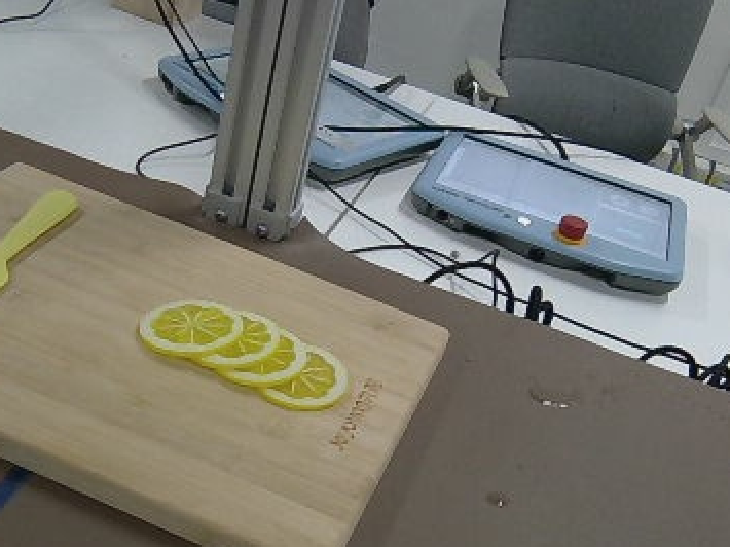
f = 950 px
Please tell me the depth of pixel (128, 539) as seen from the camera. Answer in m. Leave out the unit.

0.440

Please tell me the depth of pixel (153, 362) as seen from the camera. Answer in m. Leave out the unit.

0.528

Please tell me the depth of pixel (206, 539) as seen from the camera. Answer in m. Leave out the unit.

0.442

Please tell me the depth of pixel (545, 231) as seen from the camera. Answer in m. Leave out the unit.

1.006

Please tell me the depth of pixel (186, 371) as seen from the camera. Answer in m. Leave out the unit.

0.528

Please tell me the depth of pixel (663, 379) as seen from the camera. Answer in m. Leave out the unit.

0.671

